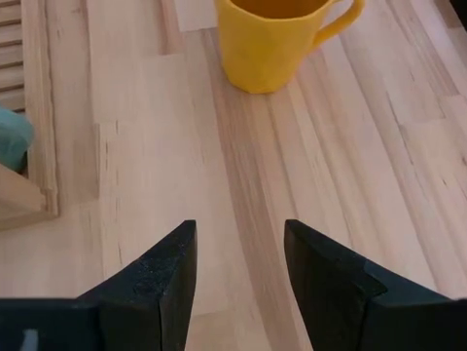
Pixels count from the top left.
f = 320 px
To push the handle at 349,16 toward the gripper, which side of it should your hand go on, right or left, as seen from the camera?

right

If the handle at 349,16 is the target, which direction of camera turn would correct the aim, right or left?

right

